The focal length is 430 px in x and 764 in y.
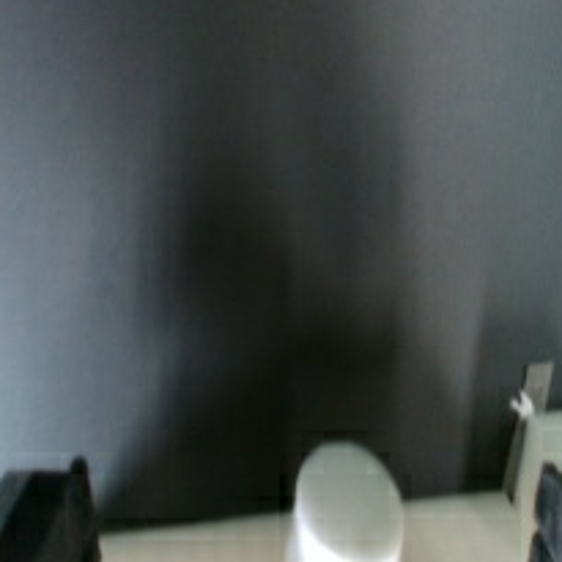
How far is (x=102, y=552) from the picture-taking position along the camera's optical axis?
0.105 metres

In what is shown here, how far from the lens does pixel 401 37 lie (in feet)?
0.312

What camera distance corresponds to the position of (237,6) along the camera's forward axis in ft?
0.290

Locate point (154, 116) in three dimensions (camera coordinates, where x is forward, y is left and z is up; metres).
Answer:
(0.090, 0.026, 0.019)

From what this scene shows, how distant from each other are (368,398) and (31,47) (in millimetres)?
88

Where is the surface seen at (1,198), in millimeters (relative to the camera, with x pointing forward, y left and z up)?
(89, 57, 9)

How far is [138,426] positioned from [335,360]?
0.161 feet

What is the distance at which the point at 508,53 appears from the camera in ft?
0.328

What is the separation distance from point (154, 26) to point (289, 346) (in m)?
0.051

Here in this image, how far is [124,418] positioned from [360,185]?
0.064 m

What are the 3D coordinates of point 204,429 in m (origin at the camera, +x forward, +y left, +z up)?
(0.108, 0.019, -0.021)

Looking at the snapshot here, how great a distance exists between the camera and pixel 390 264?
4.19 inches

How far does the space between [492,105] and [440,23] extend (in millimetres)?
18

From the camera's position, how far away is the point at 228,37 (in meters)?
0.089

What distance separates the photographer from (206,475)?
4.35 inches

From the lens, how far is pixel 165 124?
91mm

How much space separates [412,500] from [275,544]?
4.1 centimetres

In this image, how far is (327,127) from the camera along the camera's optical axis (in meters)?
0.097
